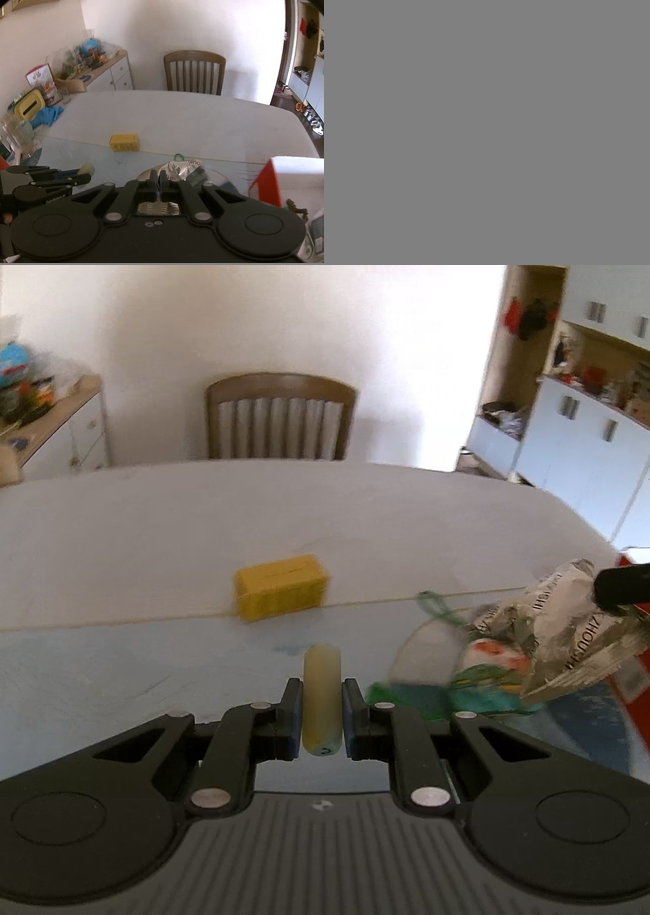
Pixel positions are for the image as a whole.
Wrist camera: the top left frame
**Question:** If you measured straight from the spot at [251, 103] to the table at [182, 121] with a ruler, what would you get?
(A) 61.1 centimeters
(B) 28.6 centimeters
**Answer:** (B)

**Question:** Figure out whether the cluttered sideboard at [91, 67] or the table at [182, 121] is nearer the camera.
(A) the cluttered sideboard
(B) the table
**Answer:** (B)

**Question:** What depth would a depth sensor at the camera report for the wooden chair at [194, 73]?
(A) 73.3 centimeters
(B) 105.9 centimeters
(C) 50.8 centimeters
(D) 152.9 centimeters
**Answer:** (B)

**Question:** camera to the spot at [37, 80] distance pls
(A) 52.8 centimeters
(B) 35.1 centimeters
**Answer:** (A)

**Question:** If I'm looking through this camera, how far away is the spot at [235, 61]?
(A) 21.0 centimeters
(B) 203.3 centimeters
(C) 95.3 centimeters
(D) 44.7 centimeters
**Answer:** (C)

